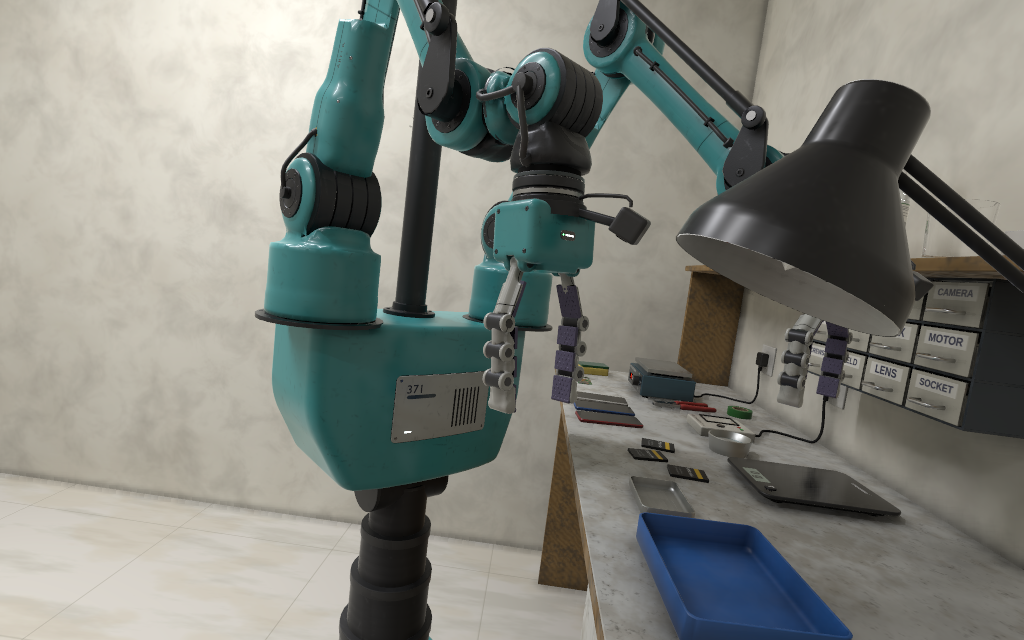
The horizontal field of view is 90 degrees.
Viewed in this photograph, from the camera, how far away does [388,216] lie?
6.596 feet

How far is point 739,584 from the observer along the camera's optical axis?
56.8cm

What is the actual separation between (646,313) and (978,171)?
1.19 meters

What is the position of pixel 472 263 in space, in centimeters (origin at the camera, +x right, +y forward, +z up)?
(-15.5, 201.1, 22.2)

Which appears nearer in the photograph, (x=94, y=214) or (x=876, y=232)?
(x=876, y=232)

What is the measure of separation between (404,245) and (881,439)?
38.61 inches

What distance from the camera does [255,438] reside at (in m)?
2.13

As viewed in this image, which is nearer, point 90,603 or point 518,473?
point 90,603

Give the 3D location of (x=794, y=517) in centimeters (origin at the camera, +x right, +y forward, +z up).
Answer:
(42.4, 76.9, -29.7)

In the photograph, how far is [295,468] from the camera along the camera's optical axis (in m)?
2.13

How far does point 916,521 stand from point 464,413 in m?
0.74

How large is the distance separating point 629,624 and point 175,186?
2.29 m

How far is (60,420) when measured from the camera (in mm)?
2167

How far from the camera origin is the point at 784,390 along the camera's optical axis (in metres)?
0.56

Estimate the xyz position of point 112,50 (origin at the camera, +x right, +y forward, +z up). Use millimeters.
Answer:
(-1564, 2005, 1055)

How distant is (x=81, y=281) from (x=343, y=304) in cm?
211.2

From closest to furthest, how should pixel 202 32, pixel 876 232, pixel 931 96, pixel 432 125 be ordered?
pixel 876 232 → pixel 432 125 → pixel 931 96 → pixel 202 32

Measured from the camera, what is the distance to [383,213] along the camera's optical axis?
2010 mm

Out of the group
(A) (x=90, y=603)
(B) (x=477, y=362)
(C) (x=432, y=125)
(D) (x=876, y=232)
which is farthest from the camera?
(A) (x=90, y=603)

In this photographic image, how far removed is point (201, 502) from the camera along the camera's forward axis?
216.3 centimetres

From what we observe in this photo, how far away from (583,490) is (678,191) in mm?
1482

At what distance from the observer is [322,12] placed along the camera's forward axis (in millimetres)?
1949

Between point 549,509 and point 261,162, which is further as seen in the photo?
point 261,162
